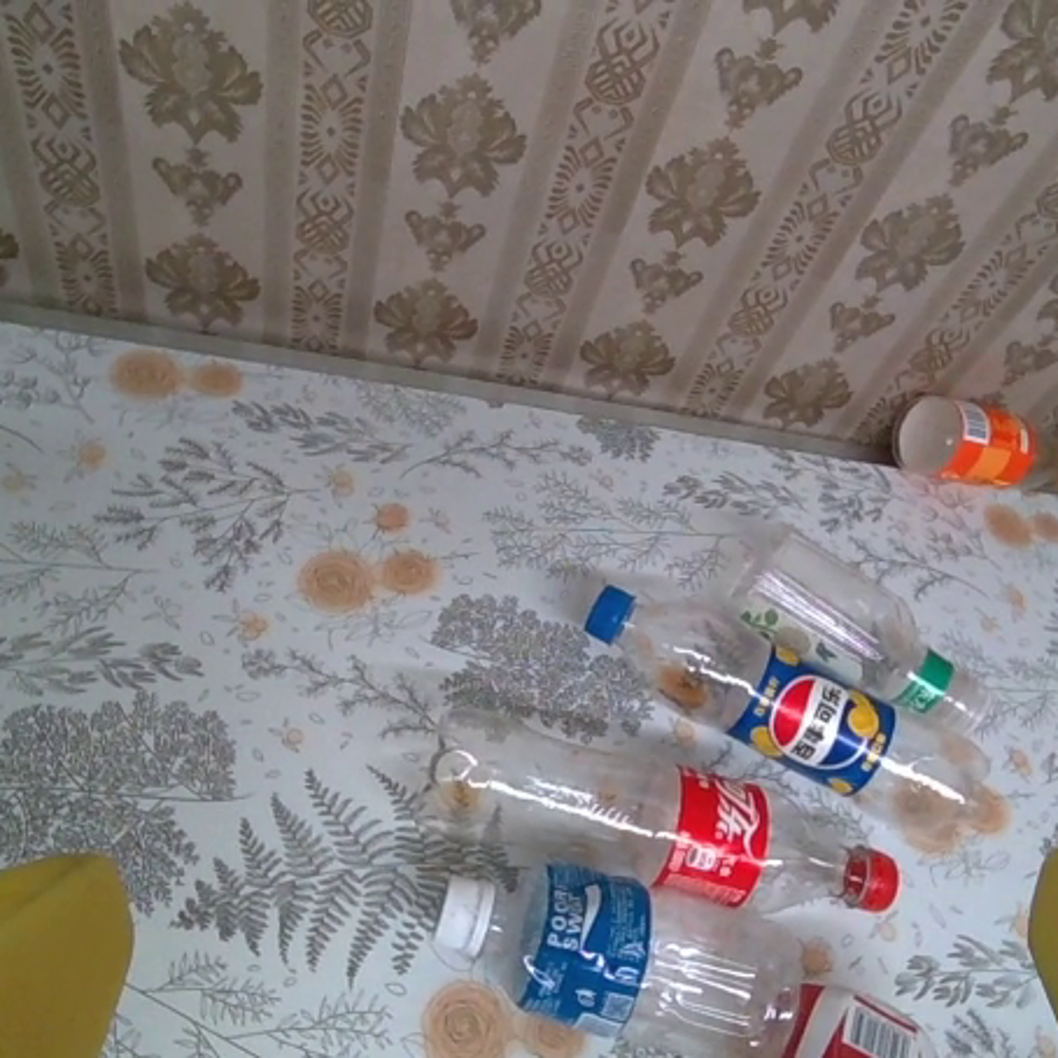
Seen from the camera, which direction should I sweep my arm to get from the white label at 870,1031 over to the dark blue label at 590,956: left or right?
Answer: left
Excluding the object nearer the right edge of the view, which one remains, the dark blue label at 590,956 or the white label at 870,1031?
Answer: the dark blue label
